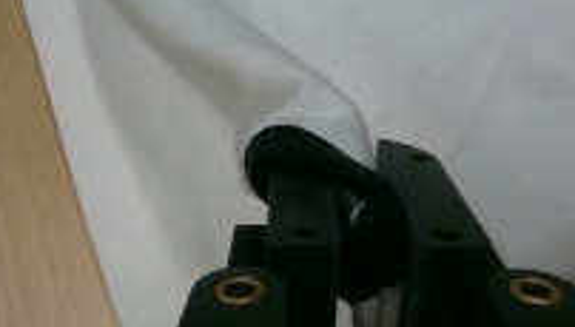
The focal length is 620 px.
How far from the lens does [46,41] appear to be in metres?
0.214

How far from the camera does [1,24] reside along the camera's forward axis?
0.734ft

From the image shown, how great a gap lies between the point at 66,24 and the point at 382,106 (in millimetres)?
119

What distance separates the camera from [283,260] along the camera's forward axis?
74mm

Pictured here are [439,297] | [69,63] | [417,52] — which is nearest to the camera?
[439,297]

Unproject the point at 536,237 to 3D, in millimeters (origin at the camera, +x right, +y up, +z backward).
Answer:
(47, -14, -116)

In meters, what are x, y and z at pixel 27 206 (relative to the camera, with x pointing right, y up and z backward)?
(-0.073, -0.012, -0.173)

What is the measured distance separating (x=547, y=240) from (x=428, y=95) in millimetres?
66

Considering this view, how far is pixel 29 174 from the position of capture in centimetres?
18.0

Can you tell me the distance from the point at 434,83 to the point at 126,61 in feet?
0.303

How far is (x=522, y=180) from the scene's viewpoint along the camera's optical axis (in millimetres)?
136

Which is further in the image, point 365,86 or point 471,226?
point 365,86

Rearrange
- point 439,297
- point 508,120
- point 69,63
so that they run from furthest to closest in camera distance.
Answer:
point 69,63 > point 508,120 > point 439,297

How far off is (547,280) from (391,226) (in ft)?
0.071

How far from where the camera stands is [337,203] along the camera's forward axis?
0.090 metres

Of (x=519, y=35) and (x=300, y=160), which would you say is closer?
(x=300, y=160)

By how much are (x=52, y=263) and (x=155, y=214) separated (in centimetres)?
2.9

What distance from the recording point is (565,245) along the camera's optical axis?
110 mm

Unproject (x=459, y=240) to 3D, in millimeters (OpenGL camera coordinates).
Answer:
(20, -9, -73)

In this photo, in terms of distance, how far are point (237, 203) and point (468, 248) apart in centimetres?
8.8

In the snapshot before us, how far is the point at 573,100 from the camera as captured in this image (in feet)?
0.505

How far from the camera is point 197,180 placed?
163 mm

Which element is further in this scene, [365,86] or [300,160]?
[365,86]
